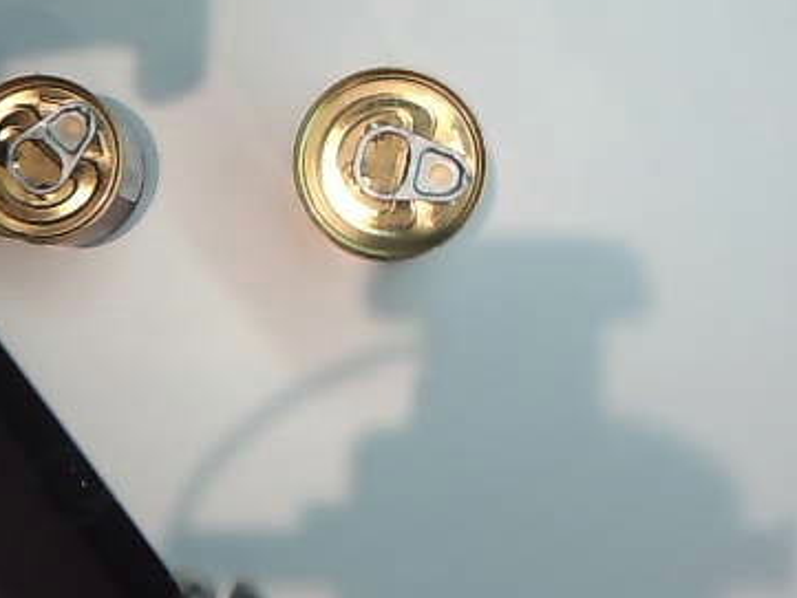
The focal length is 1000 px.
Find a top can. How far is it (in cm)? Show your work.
Pixel: (387, 162)
Edge pixels: (321, 95), (456, 229)
Apparent size = sqrt((456 - 321)**2 + (229 - 95)**2) = 190 px
True size ~ 5.3 cm
Depth = focal length * true size / apparent size = 1000 * 5.3 / 190 = 27.9 cm
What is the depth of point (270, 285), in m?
0.35
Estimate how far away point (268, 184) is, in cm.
35.2
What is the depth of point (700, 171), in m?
0.35
